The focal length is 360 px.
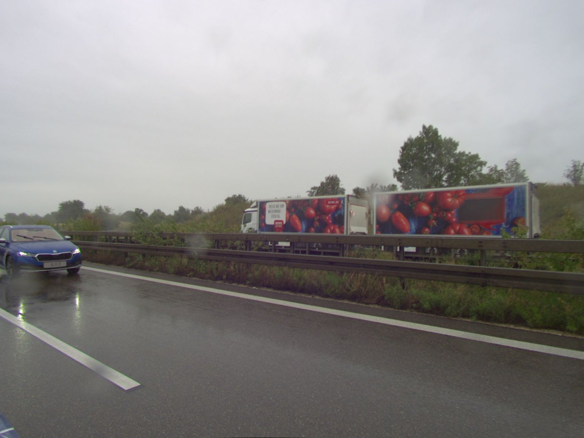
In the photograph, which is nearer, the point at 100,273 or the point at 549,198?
the point at 100,273

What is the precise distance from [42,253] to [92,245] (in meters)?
4.91

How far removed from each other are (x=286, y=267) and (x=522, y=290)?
4.45 metres

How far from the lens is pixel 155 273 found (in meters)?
10.9

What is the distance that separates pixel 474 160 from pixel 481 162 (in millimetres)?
1468

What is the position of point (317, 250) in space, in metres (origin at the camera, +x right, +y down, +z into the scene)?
(0.75, 0.93, 10.93)

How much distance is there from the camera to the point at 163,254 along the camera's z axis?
11347mm

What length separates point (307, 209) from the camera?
23.9m

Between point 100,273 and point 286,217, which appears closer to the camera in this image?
point 100,273

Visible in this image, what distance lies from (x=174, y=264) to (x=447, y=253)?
7373 millimetres

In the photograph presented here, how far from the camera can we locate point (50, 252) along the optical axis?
9.86 m

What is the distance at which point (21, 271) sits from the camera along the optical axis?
947 cm

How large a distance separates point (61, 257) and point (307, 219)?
52.0 feet

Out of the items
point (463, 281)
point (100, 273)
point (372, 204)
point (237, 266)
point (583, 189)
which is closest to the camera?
point (463, 281)

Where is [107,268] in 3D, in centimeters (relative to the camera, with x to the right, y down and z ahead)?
(-637, 167, 1216)

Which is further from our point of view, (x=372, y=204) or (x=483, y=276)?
(x=372, y=204)

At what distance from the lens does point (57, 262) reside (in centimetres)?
998

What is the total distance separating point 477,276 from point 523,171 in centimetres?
3405

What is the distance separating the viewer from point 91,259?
14351 millimetres

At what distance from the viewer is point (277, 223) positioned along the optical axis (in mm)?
25437

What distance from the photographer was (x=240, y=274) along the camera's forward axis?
924cm

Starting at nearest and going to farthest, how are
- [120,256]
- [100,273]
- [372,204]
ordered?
[100,273], [120,256], [372,204]

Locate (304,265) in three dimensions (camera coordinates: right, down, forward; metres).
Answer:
(0.25, 0.99, 8.06)
